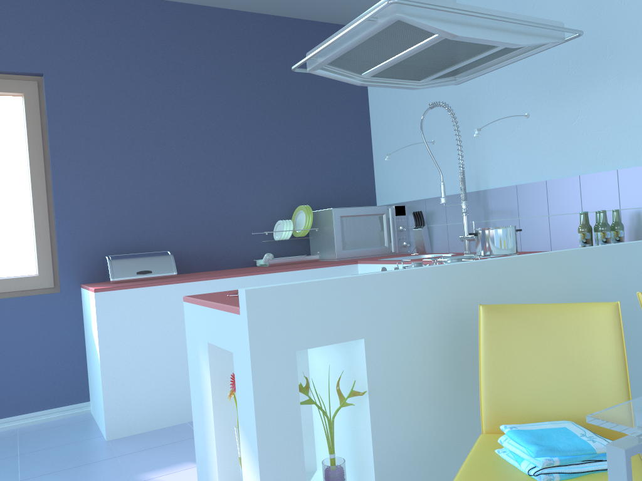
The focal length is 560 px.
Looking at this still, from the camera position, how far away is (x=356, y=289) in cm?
157

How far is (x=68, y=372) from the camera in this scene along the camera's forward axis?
3.20 m

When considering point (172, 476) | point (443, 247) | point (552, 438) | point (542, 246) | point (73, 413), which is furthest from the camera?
point (443, 247)

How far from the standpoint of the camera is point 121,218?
11.1 ft

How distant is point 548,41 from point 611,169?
875 mm

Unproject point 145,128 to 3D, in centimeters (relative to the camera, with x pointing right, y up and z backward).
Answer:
(-109, 70, -345)

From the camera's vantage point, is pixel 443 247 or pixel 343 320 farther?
pixel 443 247

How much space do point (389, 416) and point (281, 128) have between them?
269 centimetres

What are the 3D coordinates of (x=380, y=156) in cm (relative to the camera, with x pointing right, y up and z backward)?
(45, 63, -420)

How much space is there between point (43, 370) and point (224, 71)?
216 centimetres

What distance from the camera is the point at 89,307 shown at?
9.67ft

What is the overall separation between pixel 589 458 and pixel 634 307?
126cm

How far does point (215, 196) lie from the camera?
366 cm

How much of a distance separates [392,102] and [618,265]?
89.0 inches

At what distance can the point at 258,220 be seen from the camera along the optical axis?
150 inches

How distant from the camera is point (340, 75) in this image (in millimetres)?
2251

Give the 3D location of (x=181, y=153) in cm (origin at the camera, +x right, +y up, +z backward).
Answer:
(-89, 56, -356)

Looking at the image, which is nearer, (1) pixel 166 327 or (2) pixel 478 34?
(2) pixel 478 34

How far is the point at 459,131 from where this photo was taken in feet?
11.3

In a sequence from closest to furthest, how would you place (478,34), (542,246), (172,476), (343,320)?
1. (343,320)
2. (478,34)
3. (172,476)
4. (542,246)

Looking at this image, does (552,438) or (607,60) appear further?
(607,60)

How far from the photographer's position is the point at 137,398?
9.20 feet

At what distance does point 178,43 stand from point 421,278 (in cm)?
264
